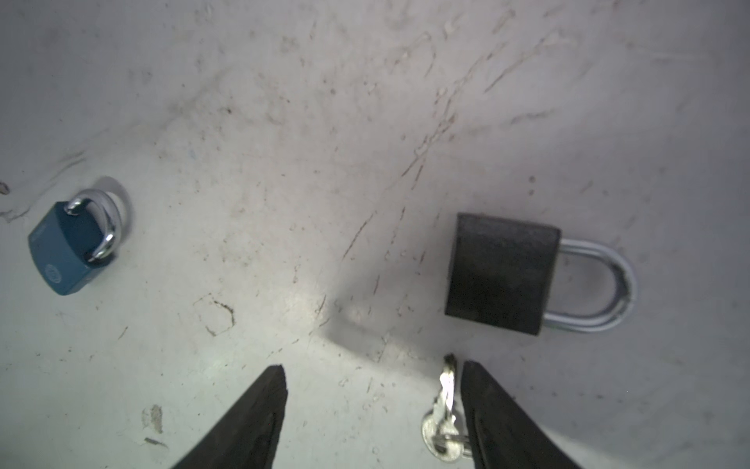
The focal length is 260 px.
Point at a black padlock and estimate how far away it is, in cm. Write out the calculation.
Location: (504, 256)
Edge pixels: (534, 334), (551, 226)
Span in the image = sqrt((551 - 534)**2 + (334 - 226)**2) = 109 px
True span ~ 3.1 cm
Depth = focal length * true span / span in the image = 260 * 3.1 / 109 = 7.4 cm
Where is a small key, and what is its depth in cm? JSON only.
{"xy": [438, 422], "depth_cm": 10.4}
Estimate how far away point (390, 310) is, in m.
0.103
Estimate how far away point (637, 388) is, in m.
0.084
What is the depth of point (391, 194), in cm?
9.7
